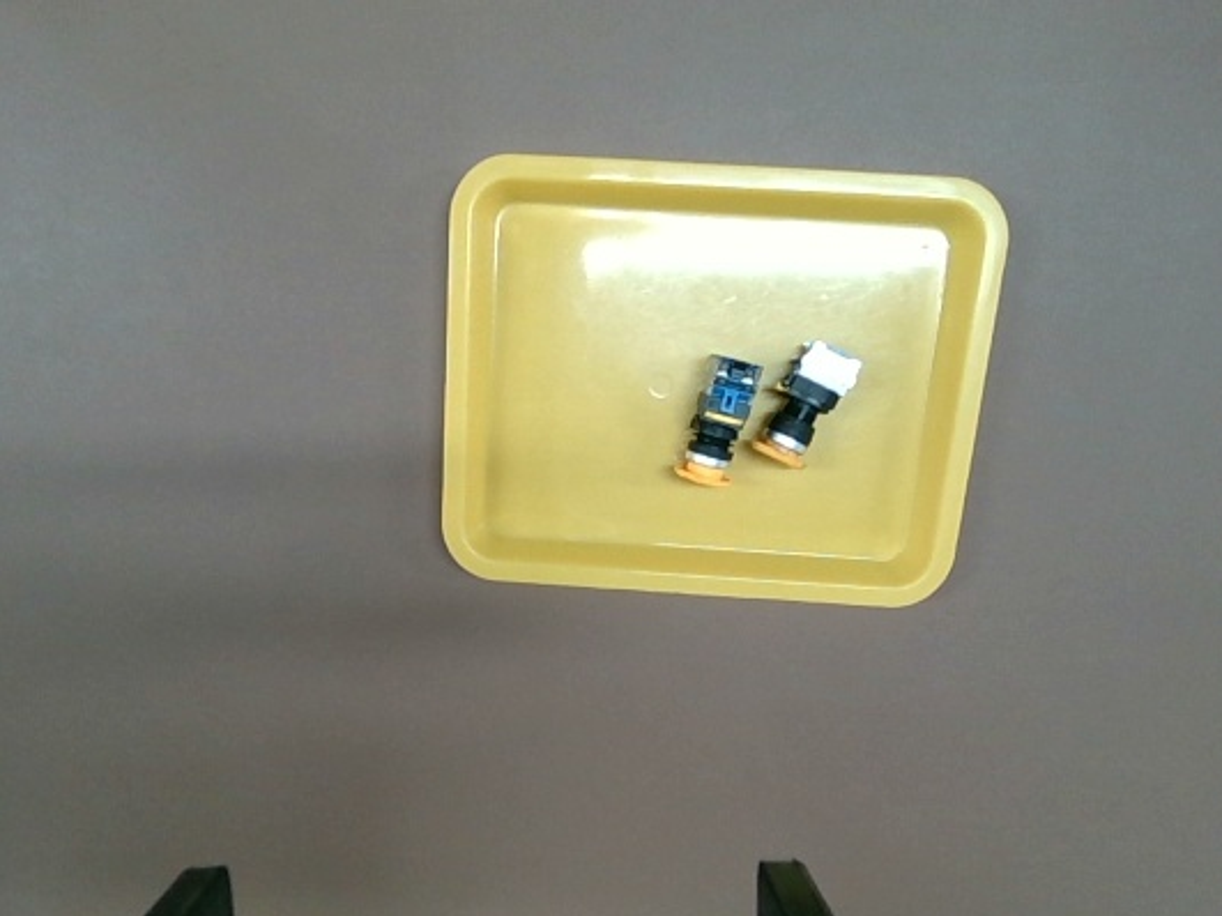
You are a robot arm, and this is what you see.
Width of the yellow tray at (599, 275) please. 13.0 in
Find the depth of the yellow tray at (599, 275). 22.3 in
